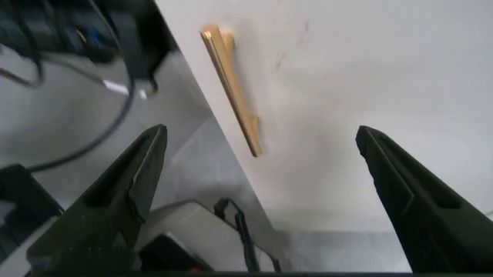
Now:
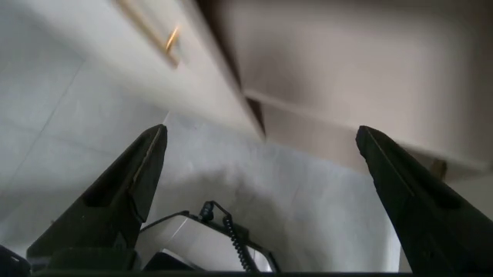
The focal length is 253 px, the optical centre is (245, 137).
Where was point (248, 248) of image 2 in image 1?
[255, 247]
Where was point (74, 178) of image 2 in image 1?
[105, 149]
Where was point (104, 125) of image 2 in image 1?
[146, 110]
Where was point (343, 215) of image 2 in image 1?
[362, 248]
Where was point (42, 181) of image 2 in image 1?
[80, 140]
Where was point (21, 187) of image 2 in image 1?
[62, 137]
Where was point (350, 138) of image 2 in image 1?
hidden
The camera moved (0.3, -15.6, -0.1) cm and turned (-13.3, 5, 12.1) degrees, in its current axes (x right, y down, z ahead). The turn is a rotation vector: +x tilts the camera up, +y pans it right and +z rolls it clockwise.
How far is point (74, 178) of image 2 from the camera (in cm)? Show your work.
Match in image 1: (105, 149)
Lens distortion: small
With the camera's turn undone = (105, 149) rotated by (13.3, -5, -12.1) degrees = (74, 123)
Shift in y = 123 - 178 = -55 px
Pixels from centre = 123 - 137 = -14 px
Depth = (focal length × move down - pixels from centre × move ahead) / shift = (253 × (-15.6) - (-14) × (-0.1)) / (-55) = (-3946.8 - 1.4) / (-55) = -3948.2 / (-55) = 71.8 cm
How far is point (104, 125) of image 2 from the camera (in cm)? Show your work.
Match in image 1: (146, 110)
Lens distortion: small
With the camera's turn undone = (146, 110) rotated by (13.3, -5, -12.1) degrees = (104, 72)
Shift in y = 72 - 125 = -53 px
Pixels from centre = 72 - 137 = -65 px
Depth = (focal length × move down - pixels from centre × move ahead) / shift = (253 × (-15.6) - (-65) × (-0.1)) / (-53) = (-3946.8 - 6.5) / (-53) = -3953.3 / (-53) = 74.6 cm
